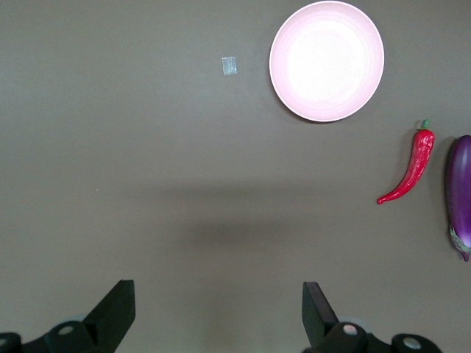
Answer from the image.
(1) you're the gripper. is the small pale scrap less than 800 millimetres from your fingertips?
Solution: Yes.
